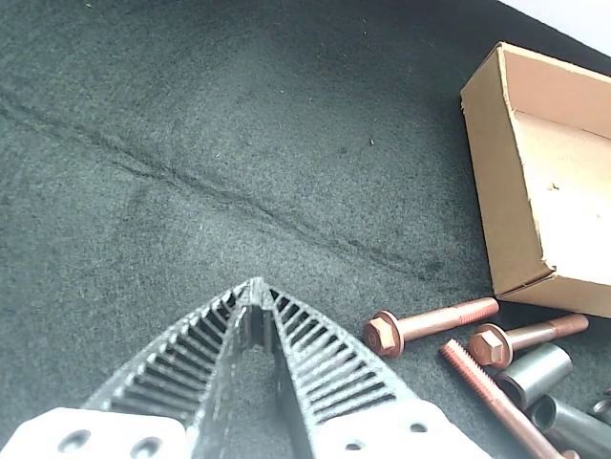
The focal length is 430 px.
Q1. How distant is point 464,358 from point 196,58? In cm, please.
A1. 19.5 cm.

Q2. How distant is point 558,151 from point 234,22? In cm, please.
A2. 21.4 cm.

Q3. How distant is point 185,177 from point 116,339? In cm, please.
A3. 7.5 cm.

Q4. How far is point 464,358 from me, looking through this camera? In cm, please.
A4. 18.3 cm.

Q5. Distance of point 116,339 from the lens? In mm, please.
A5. 156 mm.

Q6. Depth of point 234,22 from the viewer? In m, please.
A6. 0.251 m.

